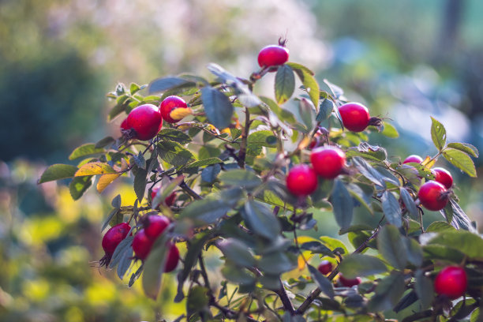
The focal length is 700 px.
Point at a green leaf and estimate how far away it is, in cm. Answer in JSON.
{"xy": [155, 267], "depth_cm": 26.7}
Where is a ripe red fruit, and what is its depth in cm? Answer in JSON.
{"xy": [145, 121], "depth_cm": 32.1}
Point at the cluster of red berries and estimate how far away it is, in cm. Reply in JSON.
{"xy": [140, 241], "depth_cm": 29.1}
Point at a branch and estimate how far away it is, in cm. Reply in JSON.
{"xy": [333, 275], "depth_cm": 33.3}
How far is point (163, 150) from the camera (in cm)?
32.8
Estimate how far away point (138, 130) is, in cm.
32.2
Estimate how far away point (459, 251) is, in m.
0.283
